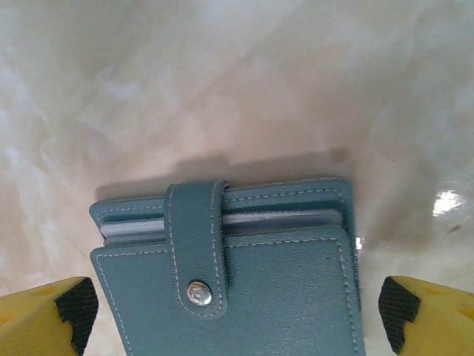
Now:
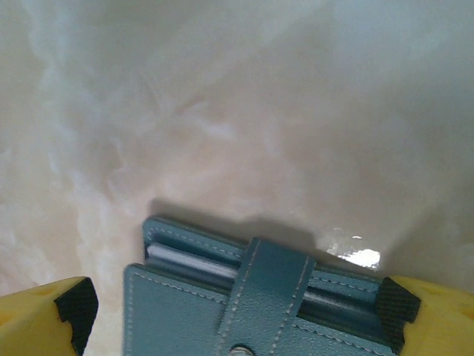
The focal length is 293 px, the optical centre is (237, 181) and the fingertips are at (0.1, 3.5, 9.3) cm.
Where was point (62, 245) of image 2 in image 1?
[9, 226]
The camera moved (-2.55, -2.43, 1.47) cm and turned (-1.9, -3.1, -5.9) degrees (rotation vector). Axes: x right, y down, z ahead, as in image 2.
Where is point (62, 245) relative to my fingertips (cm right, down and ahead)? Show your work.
Same point in image 1: (9, 226)
Lens distortion: small
Corrected for the turn = (9, 226) rotated by (1.9, 3.1, 5.9) degrees = (31, 193)
Shift in y = 193 - 245 = -52 px
Pixels from centre = 193 - 181 = 12 px
Depth = (focal length × move down - pixels from centre × move ahead) / shift = (293 × (-2.43) - 12 × 1.47) / (-52) = (-711.99 - 17.64) / (-52) = -729.63 / (-52) = 14.0 cm
Right of the camera = (x - centre x) × depth / focal length = (62 - 237) × 14.0 / 293 = -8.4 cm
Down from the camera = (y - centre y) × depth / focal length = (245 - 181) × 14.0 / 293 = 3.1 cm
From the fingertips = (right, down, depth) - fingertips = (-8.4, 3.1, 14.0) - (0.1, 3.5, 9.3) = (-8.5, -0.4, 4.7) cm
Between the fingers? no
